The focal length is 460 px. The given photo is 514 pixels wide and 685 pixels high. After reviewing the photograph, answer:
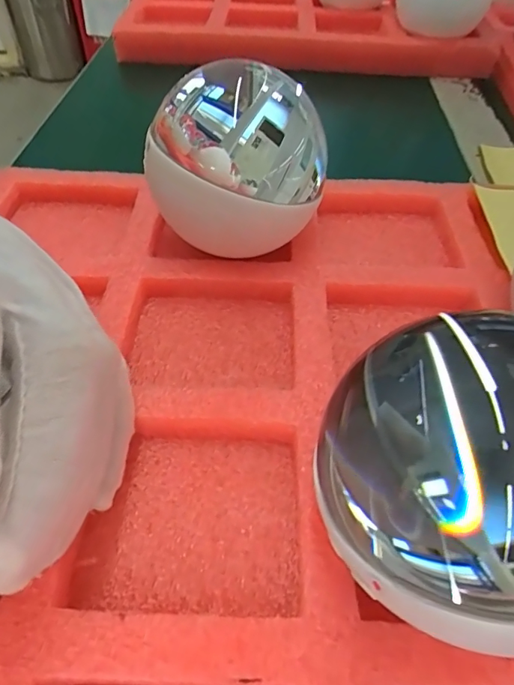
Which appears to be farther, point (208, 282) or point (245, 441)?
point (208, 282)

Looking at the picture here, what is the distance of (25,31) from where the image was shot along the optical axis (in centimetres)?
193.0

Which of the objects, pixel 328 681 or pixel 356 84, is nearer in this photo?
pixel 328 681

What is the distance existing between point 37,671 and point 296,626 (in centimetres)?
6.2

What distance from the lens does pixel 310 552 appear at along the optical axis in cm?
12.5

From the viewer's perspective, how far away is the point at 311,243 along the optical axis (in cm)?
21.2

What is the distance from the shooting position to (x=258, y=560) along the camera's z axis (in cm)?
13.4

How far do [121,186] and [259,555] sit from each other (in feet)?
0.63

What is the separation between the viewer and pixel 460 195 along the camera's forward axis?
9.21 inches

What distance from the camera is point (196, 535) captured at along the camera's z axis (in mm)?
138

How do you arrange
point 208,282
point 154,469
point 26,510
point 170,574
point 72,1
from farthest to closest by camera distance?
point 72,1 → point 208,282 → point 154,469 → point 170,574 → point 26,510

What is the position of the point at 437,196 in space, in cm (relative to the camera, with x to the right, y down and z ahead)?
(9.3, -7.6, 23.6)

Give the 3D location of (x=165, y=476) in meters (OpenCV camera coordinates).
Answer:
(-0.030, 0.044, 0.150)

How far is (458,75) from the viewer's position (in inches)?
15.80

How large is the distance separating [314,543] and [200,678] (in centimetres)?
4.2

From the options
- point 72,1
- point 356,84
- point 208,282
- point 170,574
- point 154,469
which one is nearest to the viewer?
point 170,574

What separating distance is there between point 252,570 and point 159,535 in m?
0.03

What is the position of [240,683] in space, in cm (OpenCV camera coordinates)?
(-0.4, 8.0, 10.7)

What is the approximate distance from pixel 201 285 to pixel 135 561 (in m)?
0.11

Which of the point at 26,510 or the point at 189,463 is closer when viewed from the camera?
the point at 26,510

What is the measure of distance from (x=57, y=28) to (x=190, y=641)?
2361 millimetres

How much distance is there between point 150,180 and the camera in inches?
7.48

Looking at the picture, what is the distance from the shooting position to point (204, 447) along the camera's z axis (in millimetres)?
157
